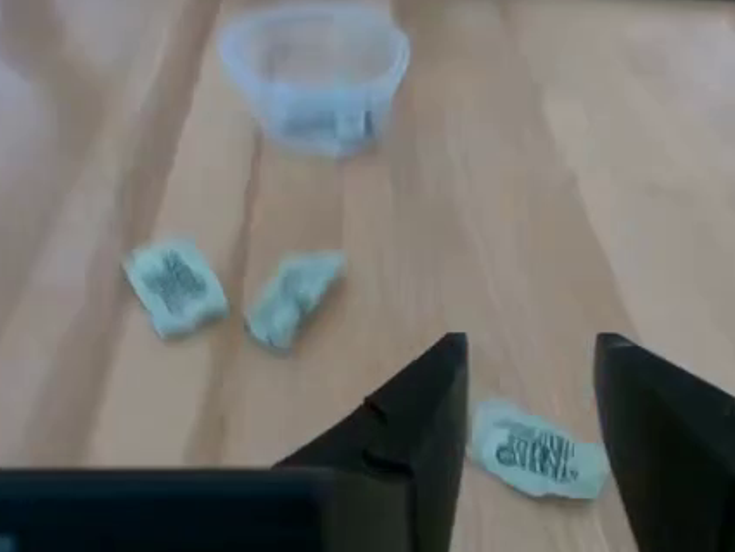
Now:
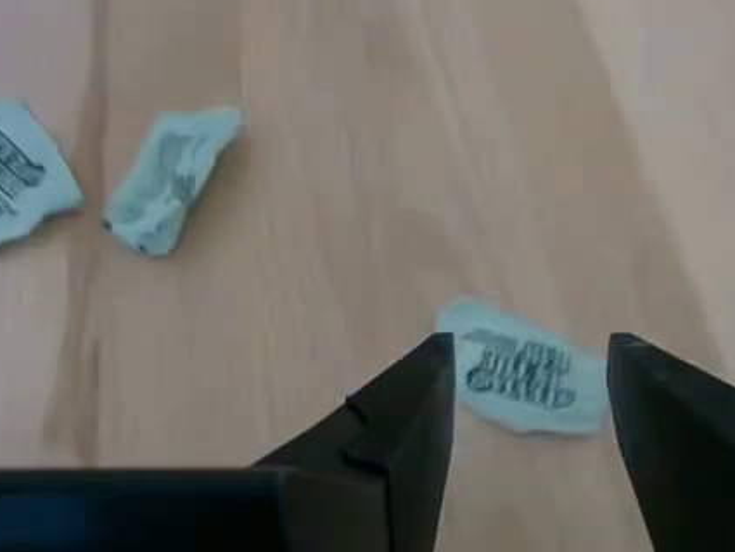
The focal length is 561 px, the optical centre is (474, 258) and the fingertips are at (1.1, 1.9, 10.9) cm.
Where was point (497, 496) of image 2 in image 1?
[515, 548]
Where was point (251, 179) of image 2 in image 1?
[347, 304]
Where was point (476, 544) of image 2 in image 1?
out of view
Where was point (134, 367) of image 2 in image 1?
[252, 430]
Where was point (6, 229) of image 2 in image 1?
[174, 324]
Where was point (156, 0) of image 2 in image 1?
[290, 184]
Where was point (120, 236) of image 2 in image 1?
[254, 334]
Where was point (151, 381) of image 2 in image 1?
[264, 441]
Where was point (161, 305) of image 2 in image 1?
[277, 387]
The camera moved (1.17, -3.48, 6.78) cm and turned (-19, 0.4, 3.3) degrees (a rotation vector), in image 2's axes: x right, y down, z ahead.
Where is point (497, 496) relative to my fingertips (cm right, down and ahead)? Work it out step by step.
Match in image 1: (515, 548)
Lens distortion: small
Corrected for the turn = (515, 548) rotated by (19, -0.4, -3.3) degrees = (517, 338)
Shift in y = 338 - 496 = -158 px
Pixels from centre = 338 - 258 = 80 px
Depth = (focal length · move down - pixels from centre · move ahead) / shift = (561 · (-3.48) - 80 · 6.78) / (-158) = (-1952.28 - 542.4) / (-158) = -2494.68 / (-158) = 15.8 cm
Right of the camera = (x - centre x) · depth / focal length = (497 - 474) · 15.8 / 561 = 0.6 cm
Down from the camera = (y - centre y) · depth / focal length = (496 - 258) · 15.8 / 561 = 6.7 cm
Offset = (right, down, depth) - fingertips = (0.6, 6.7, 15.8) - (1.1, 1.9, 10.9) = (-0.5, 4.8, 4.9) cm
Would the fingertips close on that exact spot? no
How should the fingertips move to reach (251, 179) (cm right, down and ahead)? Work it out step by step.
Match in image 1: (347, 304)
Lens distortion: small
Corrected for the turn = (347, 304) rotated by (19, -0.4, -3.3) degrees = (337, 123)
Shift in x = 337 - 251 = 86 px
Pixels from centre = 337 - 474 = -137 px
Depth = (focal length · move right - pixels from centre · move ahead) / shift = (561 · 1.17 - (-137) · 6.78) / 86 = (656.37 - (-928.86)) / 86 = 1585.23 / 86 = 18.4 cm
Right of the camera = (x - centre x) · depth / focal length = (251 - 474) · 18.4 / 561 = -7.3 cm
Down from the camera = (y - centre y) · depth / focal length = (179 - 258) · 18.4 / 561 = -2.6 cm
Offset = (right, down, depth) - fingertips = (-7.3, -2.6, 18.4) - (1.1, 1.9, 10.9) = (-8.4, -4.5, 7.5) cm
Would the fingertips close on that exact spot? no
